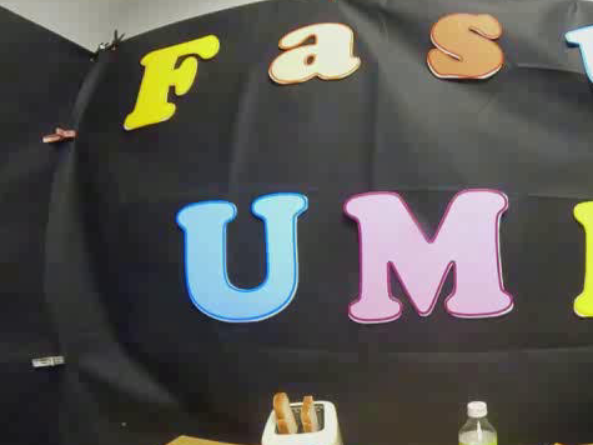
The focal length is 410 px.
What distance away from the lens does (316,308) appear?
0.839m

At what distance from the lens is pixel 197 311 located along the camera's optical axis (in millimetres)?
925

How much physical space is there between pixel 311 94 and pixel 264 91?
0.126 m

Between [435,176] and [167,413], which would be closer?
[435,176]

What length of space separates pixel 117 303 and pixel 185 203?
34.5 cm

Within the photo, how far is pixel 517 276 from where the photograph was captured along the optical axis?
738mm

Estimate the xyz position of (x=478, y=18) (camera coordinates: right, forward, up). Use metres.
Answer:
(0.405, 0.890, 0.648)

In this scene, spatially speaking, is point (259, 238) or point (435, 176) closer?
point (435, 176)

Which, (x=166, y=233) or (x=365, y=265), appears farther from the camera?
(x=166, y=233)

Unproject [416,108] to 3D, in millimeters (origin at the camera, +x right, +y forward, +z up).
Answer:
(249, 874, 304)

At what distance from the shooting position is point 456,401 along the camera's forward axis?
719 mm

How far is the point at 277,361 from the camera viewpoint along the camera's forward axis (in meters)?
0.845

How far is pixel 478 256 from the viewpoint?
767 mm

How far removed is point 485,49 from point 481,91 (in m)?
0.156

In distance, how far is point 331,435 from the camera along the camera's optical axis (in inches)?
21.19

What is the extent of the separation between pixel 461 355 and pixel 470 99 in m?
0.659

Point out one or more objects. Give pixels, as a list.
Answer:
- white toaster (303, 443)

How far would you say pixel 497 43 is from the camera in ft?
2.831
